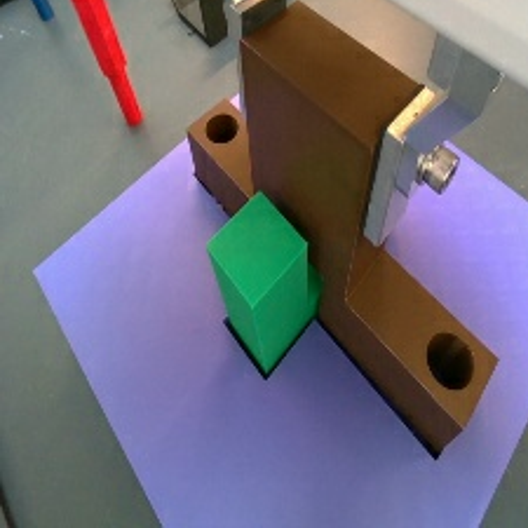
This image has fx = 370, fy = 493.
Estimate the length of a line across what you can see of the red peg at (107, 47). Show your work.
Actual size ≈ 1.9 cm
Opposite edges: (94, 53), (117, 43)
Size in pixels = √((117 − 94)² + (53 − 43)²) = 25 px
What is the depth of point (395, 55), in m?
0.367
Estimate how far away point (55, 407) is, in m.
0.232
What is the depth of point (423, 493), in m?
0.157
